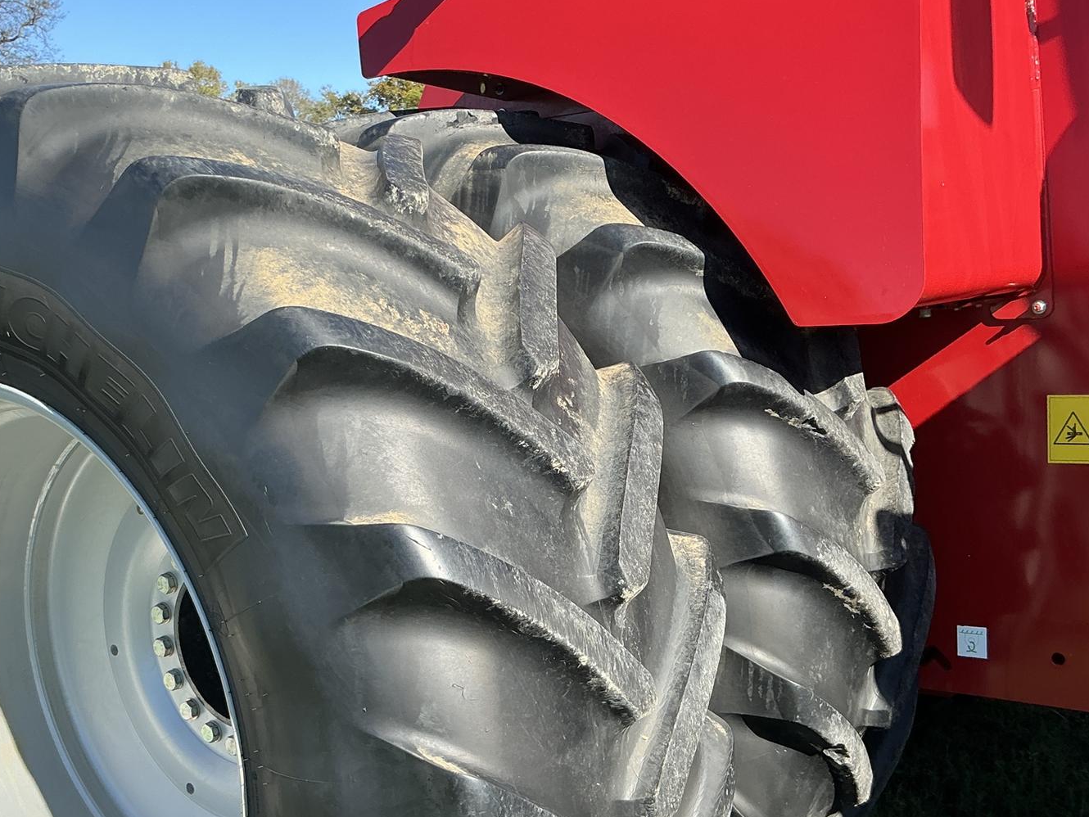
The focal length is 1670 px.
Which one is less deep in the scene, the point at (289, 431) or the point at (796, 514)?
point at (289, 431)
am i right that the point at (125, 566) is further from camera than the large tractor tire at (734, 482)
Return a boolean.
true
How far does the point at (161, 693) lie from the point of view of this shot (m)?
3.71
If I drew a straight line from the point at (796, 514) to the large tractor tire at (734, 482), how long would it be (m)?
0.14
